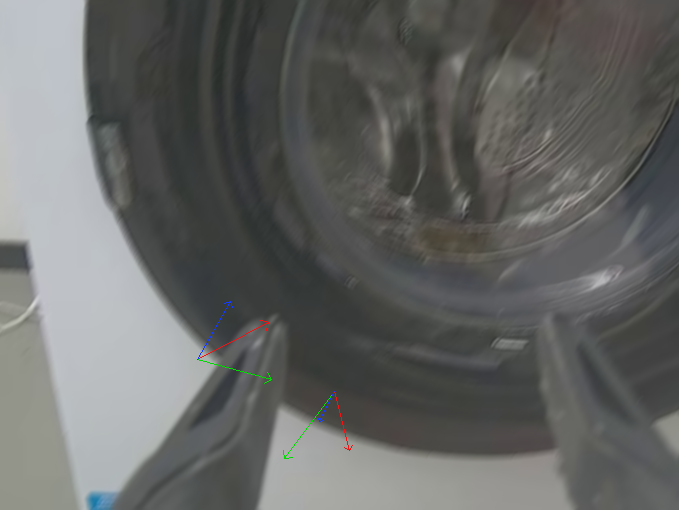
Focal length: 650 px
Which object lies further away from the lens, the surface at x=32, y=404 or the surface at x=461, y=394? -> The surface at x=32, y=404.
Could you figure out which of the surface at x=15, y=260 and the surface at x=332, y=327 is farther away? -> The surface at x=15, y=260.
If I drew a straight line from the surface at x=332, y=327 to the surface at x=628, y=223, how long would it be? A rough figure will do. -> Approximately 234 mm.
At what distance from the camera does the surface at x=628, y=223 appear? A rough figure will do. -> Approximately 469 mm.
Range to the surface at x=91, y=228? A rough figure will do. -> Approximately 426 mm.
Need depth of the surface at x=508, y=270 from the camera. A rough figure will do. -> Approximately 492 mm.
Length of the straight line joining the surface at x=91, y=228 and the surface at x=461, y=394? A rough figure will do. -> Approximately 275 mm.
